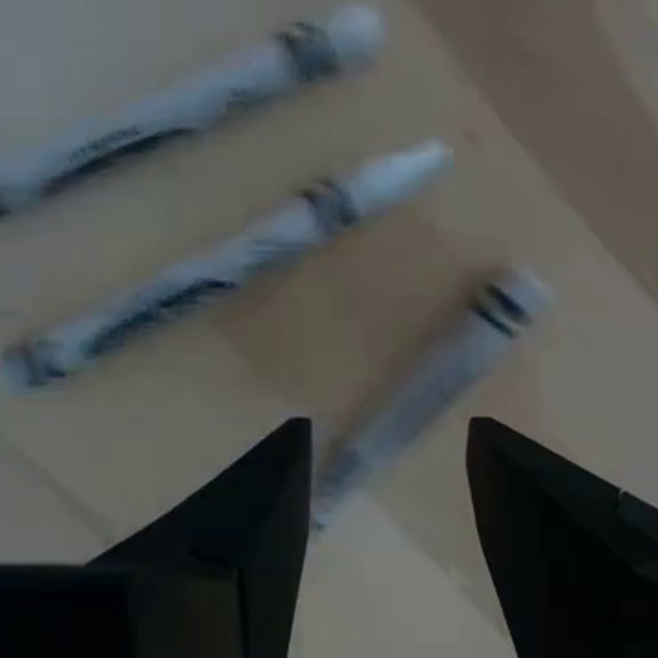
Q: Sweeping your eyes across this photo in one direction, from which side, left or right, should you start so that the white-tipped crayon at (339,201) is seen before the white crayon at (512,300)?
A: left
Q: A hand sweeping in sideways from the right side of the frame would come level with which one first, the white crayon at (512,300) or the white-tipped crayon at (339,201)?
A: the white crayon
